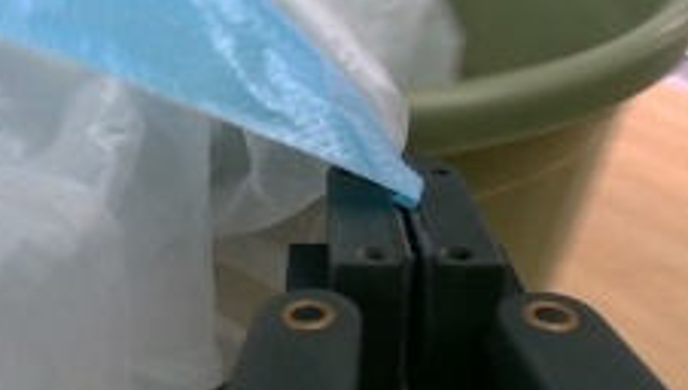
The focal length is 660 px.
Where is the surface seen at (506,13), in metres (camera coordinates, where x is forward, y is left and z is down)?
(0.260, -0.064, -0.072)

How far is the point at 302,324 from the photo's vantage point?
0.230 ft

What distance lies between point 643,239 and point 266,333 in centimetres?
35.6

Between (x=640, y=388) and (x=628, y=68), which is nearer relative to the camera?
(x=640, y=388)

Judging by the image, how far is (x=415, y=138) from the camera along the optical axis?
0.113m

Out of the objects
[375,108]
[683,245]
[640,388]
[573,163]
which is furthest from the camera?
[683,245]

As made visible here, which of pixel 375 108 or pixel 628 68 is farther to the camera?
pixel 628 68

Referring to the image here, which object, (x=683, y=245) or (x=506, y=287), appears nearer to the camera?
(x=506, y=287)

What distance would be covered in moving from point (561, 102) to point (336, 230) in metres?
0.065

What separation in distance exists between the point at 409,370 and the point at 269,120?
0.044 metres

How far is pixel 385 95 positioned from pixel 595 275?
289 millimetres

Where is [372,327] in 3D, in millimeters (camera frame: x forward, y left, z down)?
(80, -3, 16)

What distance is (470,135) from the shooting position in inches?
4.45

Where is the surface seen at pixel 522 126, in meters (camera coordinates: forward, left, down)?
(0.115, -0.031, -0.012)

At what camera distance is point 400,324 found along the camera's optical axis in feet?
0.264

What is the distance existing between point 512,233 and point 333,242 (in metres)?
0.096

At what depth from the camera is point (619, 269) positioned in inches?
14.10

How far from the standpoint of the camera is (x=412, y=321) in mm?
83

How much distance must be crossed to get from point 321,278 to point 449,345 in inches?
0.75

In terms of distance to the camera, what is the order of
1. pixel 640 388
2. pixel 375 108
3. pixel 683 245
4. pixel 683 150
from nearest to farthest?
pixel 640 388 → pixel 375 108 → pixel 683 245 → pixel 683 150

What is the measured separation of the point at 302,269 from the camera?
90 millimetres

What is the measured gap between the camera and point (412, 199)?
9.5 cm

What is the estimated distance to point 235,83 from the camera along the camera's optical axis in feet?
0.344
